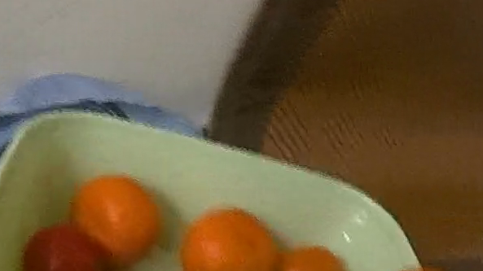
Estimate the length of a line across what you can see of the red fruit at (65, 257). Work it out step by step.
Actual span ≈ 3.1 cm
Edges: (23, 266), (102, 251)
Apparent span = sqrt((102 - 23)^2 + (266 - 251)^2) = 80 px
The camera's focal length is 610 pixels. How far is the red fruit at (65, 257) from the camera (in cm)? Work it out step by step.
Depth = focal length * actual span / apparent span = 610 * 3.1 / 80 = 23.6 cm
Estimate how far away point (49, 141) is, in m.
0.245
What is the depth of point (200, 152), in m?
0.266
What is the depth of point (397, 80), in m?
0.356
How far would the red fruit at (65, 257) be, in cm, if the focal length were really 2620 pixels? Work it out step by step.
Depth = focal length * actual span / apparent span = 2620 * 3.1 / 80 = 101.5 cm
